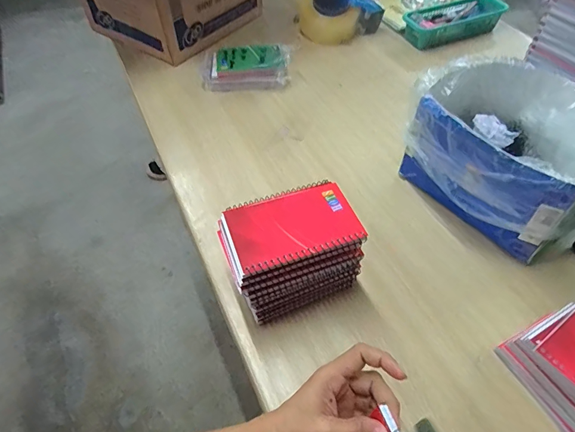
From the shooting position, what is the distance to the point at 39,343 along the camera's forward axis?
1477 millimetres

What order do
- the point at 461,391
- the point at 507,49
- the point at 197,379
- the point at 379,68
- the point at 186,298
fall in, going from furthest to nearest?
the point at 186,298, the point at 197,379, the point at 507,49, the point at 379,68, the point at 461,391

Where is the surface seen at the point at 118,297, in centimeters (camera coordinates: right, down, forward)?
(-67.8, 32.8, 158.2)

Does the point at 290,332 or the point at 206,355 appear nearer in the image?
the point at 290,332

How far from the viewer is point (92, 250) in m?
1.785

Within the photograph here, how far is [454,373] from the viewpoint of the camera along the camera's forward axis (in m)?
0.419

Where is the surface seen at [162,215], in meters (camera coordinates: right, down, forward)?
(-0.629, -0.002, 1.980)

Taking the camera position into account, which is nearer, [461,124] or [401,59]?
[461,124]

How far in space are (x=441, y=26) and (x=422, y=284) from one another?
0.633 meters

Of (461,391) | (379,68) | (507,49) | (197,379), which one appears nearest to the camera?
(461,391)

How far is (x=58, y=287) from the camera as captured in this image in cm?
162.9

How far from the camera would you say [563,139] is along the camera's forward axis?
54.6 centimetres

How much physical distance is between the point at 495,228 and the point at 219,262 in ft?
1.168

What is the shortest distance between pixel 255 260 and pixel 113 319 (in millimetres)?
1356

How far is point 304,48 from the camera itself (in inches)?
35.30

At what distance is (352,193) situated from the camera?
1.917 ft

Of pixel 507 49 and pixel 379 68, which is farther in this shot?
pixel 507 49

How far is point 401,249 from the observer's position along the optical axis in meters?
0.538

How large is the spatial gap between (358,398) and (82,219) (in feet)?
6.309

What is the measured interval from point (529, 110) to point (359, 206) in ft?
0.960

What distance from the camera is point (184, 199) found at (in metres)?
0.590

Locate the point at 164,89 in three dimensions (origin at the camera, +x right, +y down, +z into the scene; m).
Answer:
(-0.247, -0.256, 0.793)

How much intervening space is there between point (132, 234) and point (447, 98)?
5.493 ft
